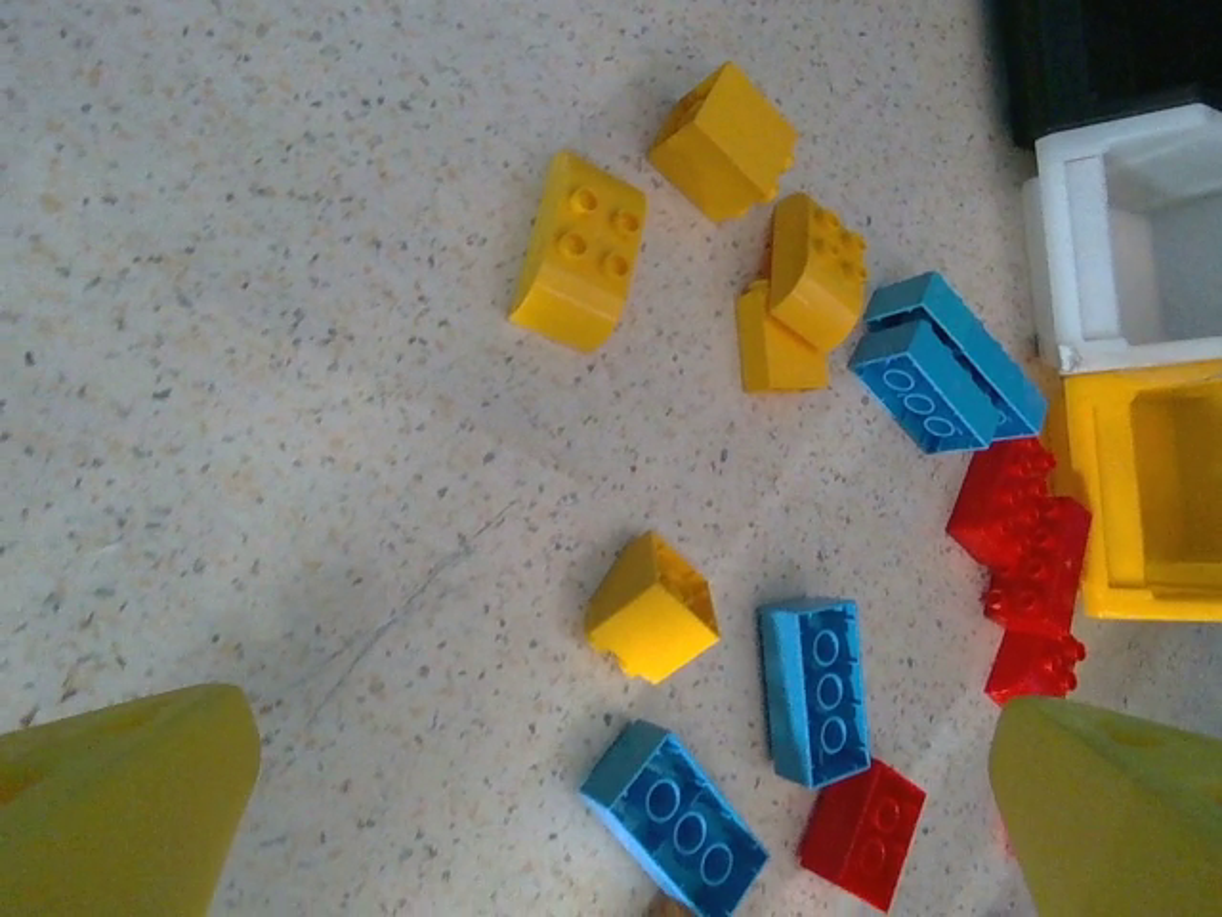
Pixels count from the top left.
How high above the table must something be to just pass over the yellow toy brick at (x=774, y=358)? Its top is 1.6 cm up.
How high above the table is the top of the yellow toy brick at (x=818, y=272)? Its top is 3.4 cm up.
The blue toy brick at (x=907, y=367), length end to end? I'd guess 6.8 cm.
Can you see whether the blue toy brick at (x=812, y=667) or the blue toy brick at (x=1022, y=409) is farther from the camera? That would be the blue toy brick at (x=1022, y=409).
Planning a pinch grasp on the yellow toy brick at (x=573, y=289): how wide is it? Looks like 3.4 cm.
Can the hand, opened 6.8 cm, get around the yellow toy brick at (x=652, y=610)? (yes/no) Yes.
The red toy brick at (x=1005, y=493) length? It's 6.4 cm long.
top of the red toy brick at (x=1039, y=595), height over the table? Its top is 3.1 cm up.
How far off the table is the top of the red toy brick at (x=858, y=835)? It reaches 2.3 cm.
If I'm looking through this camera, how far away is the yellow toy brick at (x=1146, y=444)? Looks like 41.4 cm.
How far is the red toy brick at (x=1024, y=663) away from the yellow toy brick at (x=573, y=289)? approx 28.1 cm
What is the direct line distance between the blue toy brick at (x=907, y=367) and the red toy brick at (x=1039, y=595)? Close to 13.0 cm.
